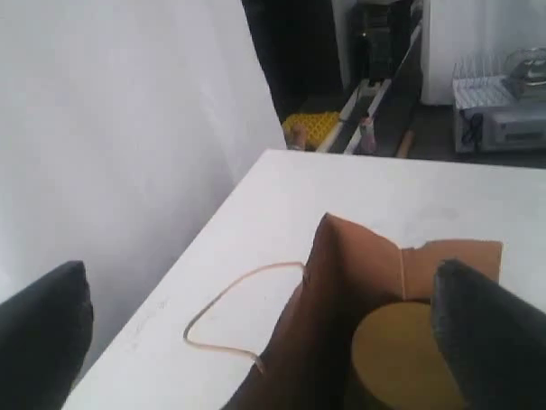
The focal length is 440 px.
if the hand moves 300 millimetres straight ahead, does it still fall short of the round tan lid seen at [402, 357]
Answer:
No
Sideways and up-down adjustment to point the claw at the round tan lid seen at [402, 357]?
Answer:
Right by 99 millimetres, down by 157 millimetres
